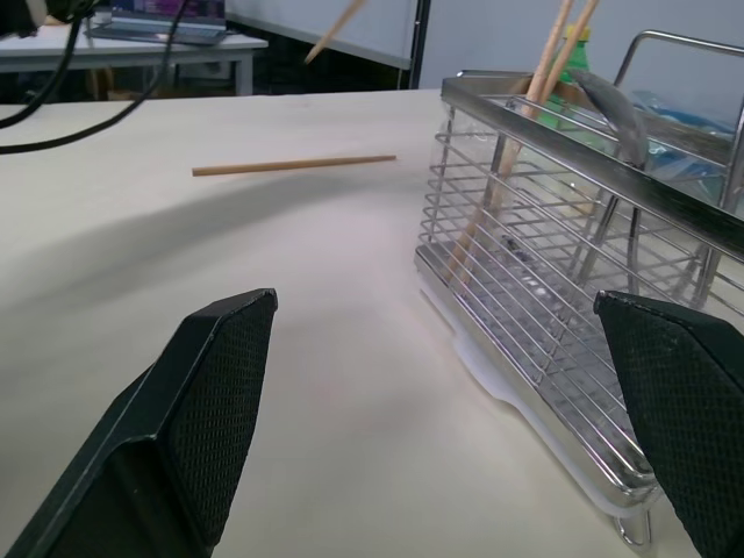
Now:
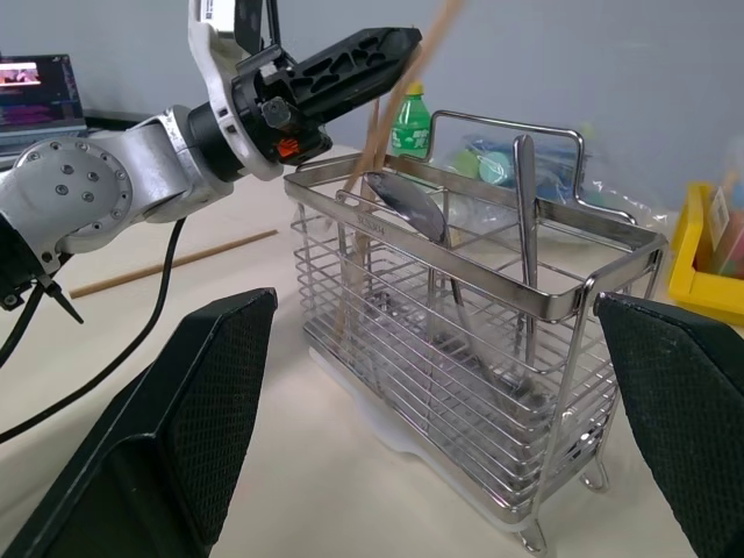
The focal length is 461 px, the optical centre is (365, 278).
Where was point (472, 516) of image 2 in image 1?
[570, 487]
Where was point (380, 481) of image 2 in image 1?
[472, 422]
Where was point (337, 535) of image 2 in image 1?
[419, 459]
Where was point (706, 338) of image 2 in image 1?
on the gripper
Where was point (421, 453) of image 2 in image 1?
[522, 407]
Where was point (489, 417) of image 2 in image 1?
hidden
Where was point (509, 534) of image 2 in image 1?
[606, 517]
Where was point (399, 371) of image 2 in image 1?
[524, 313]
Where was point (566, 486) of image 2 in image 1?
hidden
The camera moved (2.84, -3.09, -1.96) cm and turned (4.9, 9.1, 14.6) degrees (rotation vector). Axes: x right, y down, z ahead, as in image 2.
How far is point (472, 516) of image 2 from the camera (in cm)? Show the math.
Match in image 1: (570, 487)
Lens distortion: small
Corrected for the turn = (570, 487) rotated by (-4.9, -9.1, -14.6) degrees = (542, 472)
Shift in x = 542 − 472 = 70 px
Pixels from centre = 542 − 365 = 177 px
Depth = (focal length × move right − pixels from centre × move ahead) / shift = (461 × 2.84 − 177 × (-1.96)) / 70 = (1309.24 − (-346.92)) / 70 = 1656.16 / 70 = 23.7 cm
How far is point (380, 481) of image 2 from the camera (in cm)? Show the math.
Match in image 1: (472, 422)
Lens distortion: small
Corrected for the turn = (472, 422) rotated by (-4.9, -9.1, -14.6) degrees = (437, 438)
Shift in x = 437 − 380 = 57 px
Pixels from centre = 437 − 365 = 72 px
Depth = (focal length × move right − pixels from centre × move ahead) / shift = (461 × 2.84 − 72 × (-1.96)) / 57 = (1309.24 − (-141.12)) / 57 = 1450.36 / 57 = 25.4 cm
